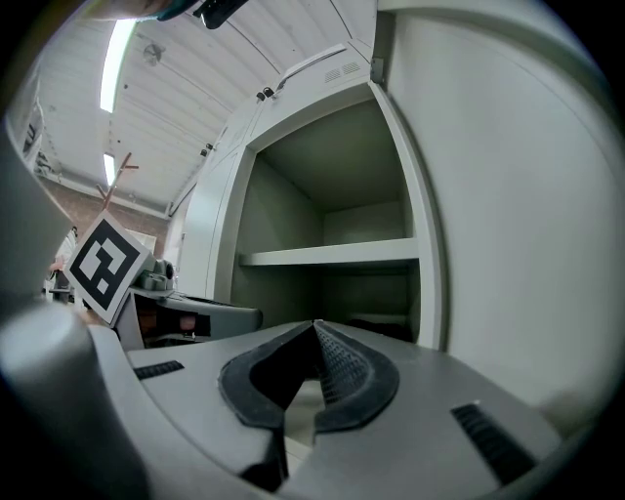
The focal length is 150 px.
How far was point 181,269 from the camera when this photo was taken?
0.30 metres

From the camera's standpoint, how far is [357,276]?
492 mm

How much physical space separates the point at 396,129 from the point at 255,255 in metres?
0.24

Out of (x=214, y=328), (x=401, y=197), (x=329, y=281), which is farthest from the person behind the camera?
(x=329, y=281)

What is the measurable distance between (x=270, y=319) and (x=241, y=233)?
0.646 ft

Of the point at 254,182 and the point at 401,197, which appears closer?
the point at 254,182

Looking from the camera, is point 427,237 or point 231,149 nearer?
point 427,237

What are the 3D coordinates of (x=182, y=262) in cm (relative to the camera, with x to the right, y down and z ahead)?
(-33.7, 3.6, 30.4)

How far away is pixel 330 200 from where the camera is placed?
50.0cm

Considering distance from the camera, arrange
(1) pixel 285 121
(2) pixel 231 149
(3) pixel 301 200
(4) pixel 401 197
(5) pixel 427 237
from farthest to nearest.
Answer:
(3) pixel 301 200
(4) pixel 401 197
(2) pixel 231 149
(1) pixel 285 121
(5) pixel 427 237

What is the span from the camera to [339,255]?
0.16 metres

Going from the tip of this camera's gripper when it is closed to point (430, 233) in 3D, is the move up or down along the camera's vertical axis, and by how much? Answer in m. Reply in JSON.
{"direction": "up", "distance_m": 0.061}

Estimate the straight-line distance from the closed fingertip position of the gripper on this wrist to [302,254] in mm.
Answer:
93

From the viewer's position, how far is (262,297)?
11.45 inches

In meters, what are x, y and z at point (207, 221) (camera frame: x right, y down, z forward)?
(-0.208, -0.053, 0.251)

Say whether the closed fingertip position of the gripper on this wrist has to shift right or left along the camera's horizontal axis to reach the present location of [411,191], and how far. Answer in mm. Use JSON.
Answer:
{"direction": "right", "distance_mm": 73}

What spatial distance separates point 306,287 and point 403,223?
34.9 cm

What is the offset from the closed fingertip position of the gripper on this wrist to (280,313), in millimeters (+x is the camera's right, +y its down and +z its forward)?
(-74, 108, 233)

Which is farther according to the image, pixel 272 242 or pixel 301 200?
pixel 301 200

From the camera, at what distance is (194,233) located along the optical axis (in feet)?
0.93

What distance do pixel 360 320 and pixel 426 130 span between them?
507 mm

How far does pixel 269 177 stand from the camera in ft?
1.09

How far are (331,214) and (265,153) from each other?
35.3 cm

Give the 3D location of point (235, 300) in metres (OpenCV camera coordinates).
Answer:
(-0.136, 0.091, 0.233)

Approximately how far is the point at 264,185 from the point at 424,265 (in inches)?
13.58

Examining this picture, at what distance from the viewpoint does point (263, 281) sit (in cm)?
29.7

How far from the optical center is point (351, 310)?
47.8 centimetres
